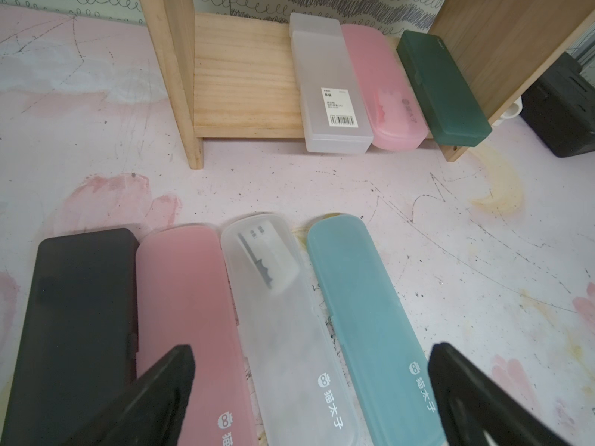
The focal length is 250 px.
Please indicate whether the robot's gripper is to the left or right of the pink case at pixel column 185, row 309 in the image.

Right.

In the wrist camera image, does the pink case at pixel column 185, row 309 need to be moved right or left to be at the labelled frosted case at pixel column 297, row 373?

Right.

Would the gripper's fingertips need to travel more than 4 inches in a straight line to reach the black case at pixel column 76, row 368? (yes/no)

Yes.

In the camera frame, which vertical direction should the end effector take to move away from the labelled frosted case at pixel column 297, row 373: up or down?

Up.

